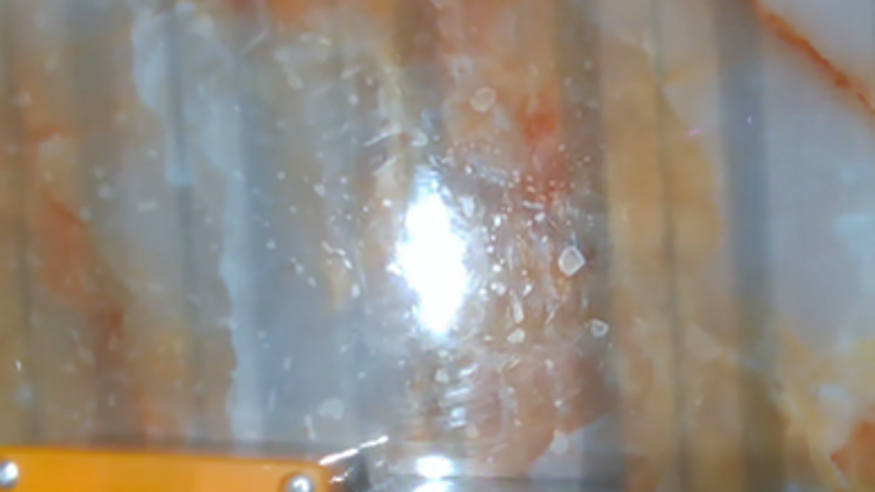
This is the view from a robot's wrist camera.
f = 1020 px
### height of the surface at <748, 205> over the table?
Its height is 0.0 inches.

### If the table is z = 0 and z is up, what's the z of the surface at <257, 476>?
It's 2.5 inches up.

